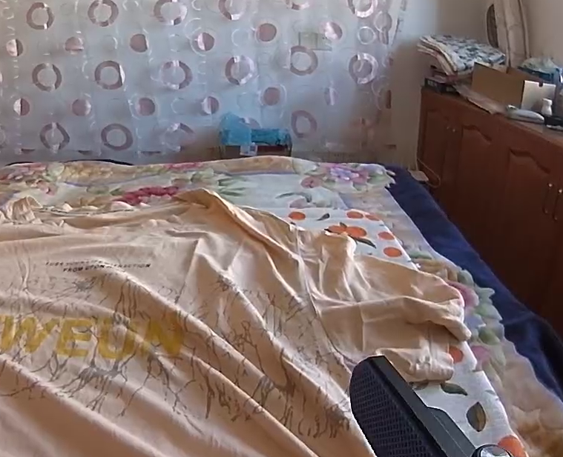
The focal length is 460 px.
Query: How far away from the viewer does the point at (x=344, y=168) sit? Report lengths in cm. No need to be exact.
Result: About 159 cm from the camera.
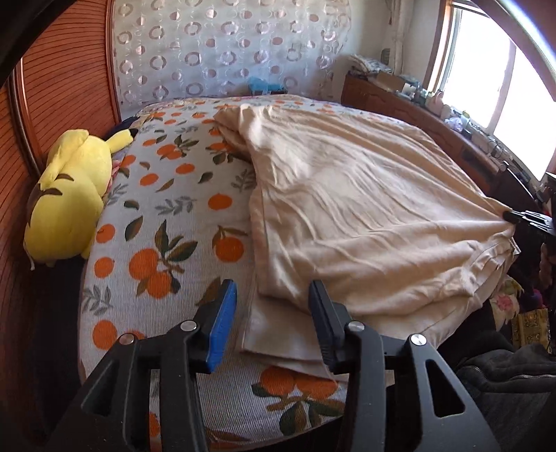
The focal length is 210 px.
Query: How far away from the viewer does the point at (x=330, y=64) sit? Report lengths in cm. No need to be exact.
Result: About 161 cm from the camera.
